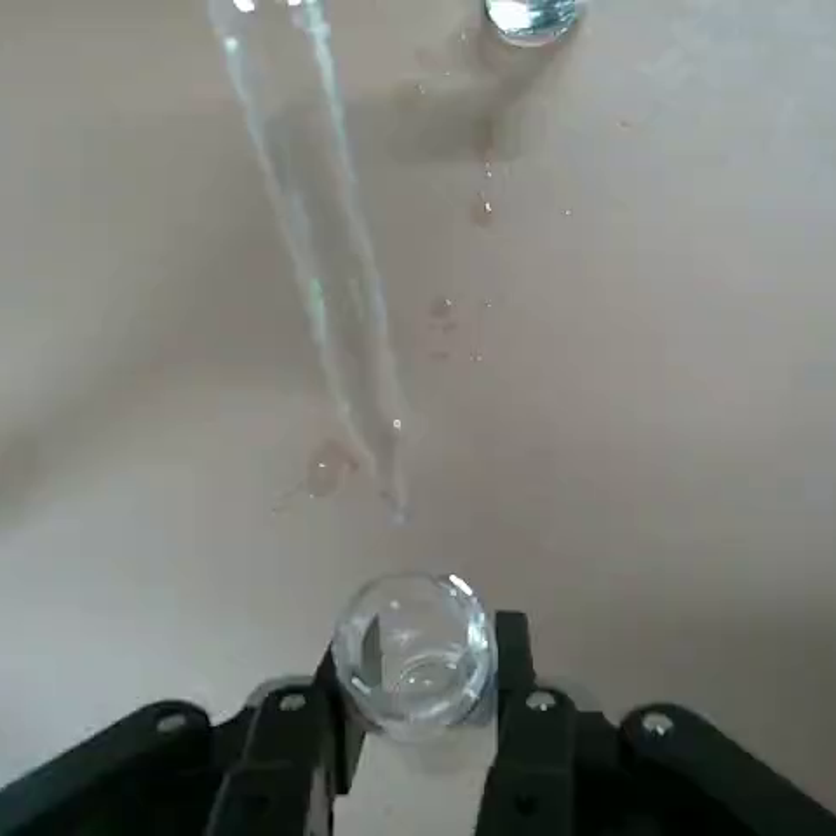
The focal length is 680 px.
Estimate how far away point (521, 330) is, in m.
0.34
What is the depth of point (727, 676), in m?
0.31
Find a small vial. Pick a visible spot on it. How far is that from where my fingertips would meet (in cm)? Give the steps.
Where the fingertips would meet: at (437, 647), depth ≈ 15.6 cm
Small vial: at (413, 648), depth ≈ 13.3 cm
Ahead = object depth − fingertip depth = 13.3 − 15.6 = -2.3 cm
Right of the fingertips ≈ -0.3 cm
Down from the fingertips ≈ -0.7 cm
Total distance = √(ahead² + right² + down²) = √((-2.3)² + (-0.3)² + (-0.7)²) = 2.4 cm
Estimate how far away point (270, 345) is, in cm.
36.8
